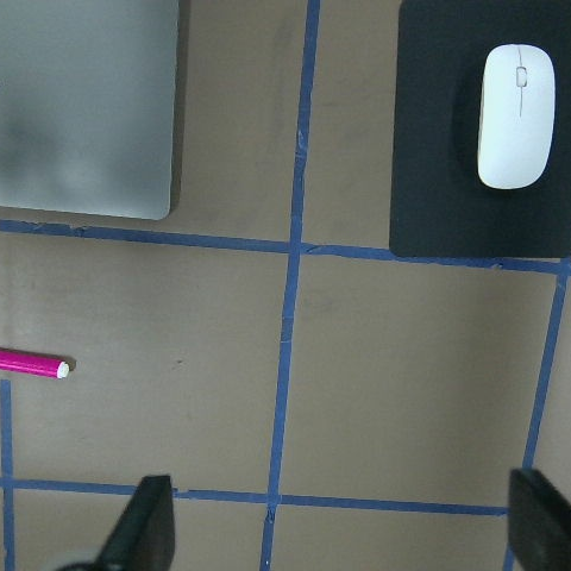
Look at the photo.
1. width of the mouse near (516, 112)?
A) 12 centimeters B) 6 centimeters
B
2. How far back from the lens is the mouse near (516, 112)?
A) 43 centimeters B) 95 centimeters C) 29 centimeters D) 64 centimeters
A
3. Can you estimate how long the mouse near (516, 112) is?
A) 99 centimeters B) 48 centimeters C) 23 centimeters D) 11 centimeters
D
